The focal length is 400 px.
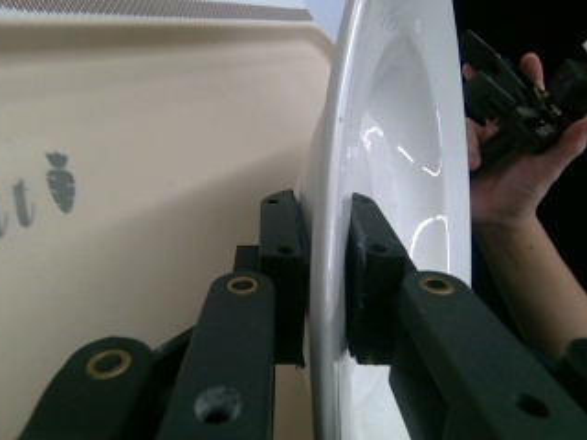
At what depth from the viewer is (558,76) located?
0.378 meters

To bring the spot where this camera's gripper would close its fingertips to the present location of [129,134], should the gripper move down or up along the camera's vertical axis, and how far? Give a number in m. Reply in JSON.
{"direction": "up", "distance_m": 0.034}

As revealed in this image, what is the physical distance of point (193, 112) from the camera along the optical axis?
179 millimetres

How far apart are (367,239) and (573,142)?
35.6 cm

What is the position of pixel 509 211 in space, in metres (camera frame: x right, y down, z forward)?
(0.216, -0.008, 0.411)

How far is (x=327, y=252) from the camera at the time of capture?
0.256ft

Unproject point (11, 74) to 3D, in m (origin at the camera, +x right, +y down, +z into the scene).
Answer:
(-0.089, -0.046, 0.120)

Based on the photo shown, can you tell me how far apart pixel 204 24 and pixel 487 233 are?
36.6 centimetres

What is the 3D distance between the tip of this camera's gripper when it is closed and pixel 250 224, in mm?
73

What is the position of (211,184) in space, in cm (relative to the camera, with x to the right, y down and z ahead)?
(-3.6, -1.6, 17.2)

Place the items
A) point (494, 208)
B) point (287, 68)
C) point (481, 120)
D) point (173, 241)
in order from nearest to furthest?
1. point (173, 241)
2. point (287, 68)
3. point (481, 120)
4. point (494, 208)

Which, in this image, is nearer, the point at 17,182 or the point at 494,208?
the point at 17,182

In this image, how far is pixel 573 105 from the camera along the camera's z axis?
14.23 inches

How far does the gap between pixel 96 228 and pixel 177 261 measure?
0.031 m

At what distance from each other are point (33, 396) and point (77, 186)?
0.063 m

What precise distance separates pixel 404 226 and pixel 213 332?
0.490ft

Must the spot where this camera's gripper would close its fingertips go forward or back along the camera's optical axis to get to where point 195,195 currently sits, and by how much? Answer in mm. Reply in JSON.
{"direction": "forward", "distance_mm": 50}

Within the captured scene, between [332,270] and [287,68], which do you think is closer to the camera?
[332,270]

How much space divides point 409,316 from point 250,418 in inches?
1.38

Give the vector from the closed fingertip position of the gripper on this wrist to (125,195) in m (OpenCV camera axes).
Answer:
(-0.063, -0.011, 0.026)

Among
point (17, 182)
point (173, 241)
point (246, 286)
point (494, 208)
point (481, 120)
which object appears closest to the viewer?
point (246, 286)

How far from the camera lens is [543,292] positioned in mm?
421

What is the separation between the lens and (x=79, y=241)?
0.392 feet

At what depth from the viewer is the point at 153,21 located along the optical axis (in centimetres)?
16.6

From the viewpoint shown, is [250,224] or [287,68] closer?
[250,224]

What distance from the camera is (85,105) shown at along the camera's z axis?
0.137m

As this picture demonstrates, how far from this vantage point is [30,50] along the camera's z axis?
126 millimetres
